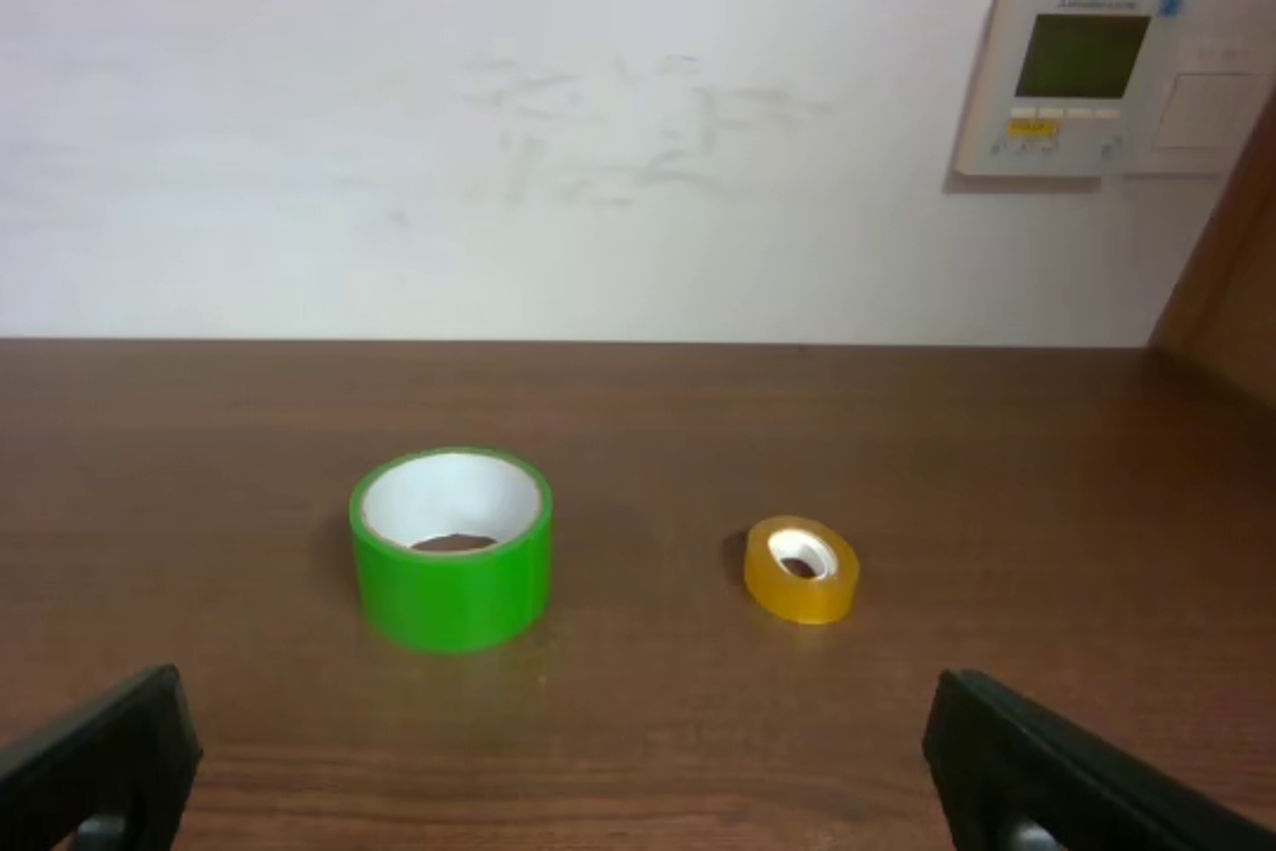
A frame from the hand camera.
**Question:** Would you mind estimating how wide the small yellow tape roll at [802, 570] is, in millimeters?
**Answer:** 51 mm

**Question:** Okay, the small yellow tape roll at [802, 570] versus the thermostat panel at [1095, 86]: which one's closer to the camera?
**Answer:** the small yellow tape roll

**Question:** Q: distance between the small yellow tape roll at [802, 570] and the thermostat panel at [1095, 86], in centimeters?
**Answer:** 45.3 cm

